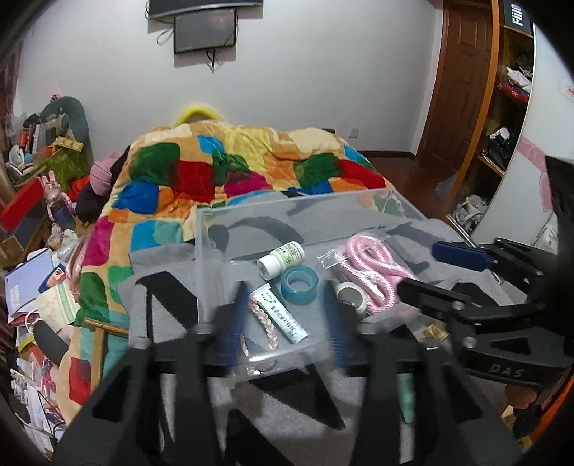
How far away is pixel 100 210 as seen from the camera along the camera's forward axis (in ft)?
2.045

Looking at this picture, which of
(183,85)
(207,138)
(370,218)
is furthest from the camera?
(183,85)

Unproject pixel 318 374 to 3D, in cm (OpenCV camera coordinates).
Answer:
(2.8, 12.7, 16.4)

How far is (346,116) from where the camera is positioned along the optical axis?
1683 mm

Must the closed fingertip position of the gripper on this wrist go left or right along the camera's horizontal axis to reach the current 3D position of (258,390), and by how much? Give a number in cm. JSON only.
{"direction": "left", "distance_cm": 2.5}

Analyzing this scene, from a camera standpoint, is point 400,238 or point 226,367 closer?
point 226,367

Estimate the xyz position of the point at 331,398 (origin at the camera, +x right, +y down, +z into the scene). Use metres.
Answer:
(0.038, 0.144, 0.147)

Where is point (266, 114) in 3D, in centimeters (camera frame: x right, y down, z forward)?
(-15.6, -88.1, 149.2)

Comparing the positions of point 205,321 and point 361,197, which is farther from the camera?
point 361,197

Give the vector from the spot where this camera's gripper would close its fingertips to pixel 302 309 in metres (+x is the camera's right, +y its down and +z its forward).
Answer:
(0.017, 0.046, 0.087)

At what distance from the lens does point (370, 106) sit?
1663 millimetres

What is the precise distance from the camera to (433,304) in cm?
10.3

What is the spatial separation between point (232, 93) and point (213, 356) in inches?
64.26

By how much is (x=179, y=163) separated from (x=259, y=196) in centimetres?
28.1

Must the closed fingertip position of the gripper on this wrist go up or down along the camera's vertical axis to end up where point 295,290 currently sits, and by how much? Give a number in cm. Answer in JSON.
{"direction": "down", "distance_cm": 2.4}

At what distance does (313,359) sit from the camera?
6.26 inches

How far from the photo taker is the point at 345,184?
23.96 inches

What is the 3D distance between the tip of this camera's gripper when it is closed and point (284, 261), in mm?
102

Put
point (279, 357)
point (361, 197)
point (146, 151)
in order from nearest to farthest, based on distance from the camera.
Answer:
point (279, 357) → point (361, 197) → point (146, 151)

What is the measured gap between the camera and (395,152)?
2.111m

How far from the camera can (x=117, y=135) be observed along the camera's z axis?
1140 millimetres

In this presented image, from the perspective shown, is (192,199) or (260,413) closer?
(260,413)

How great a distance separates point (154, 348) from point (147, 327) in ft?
0.524

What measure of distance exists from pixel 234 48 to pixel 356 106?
3.650 ft

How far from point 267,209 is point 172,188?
1.434ft

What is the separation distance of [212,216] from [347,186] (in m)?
0.468

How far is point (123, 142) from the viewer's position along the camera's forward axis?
1196mm
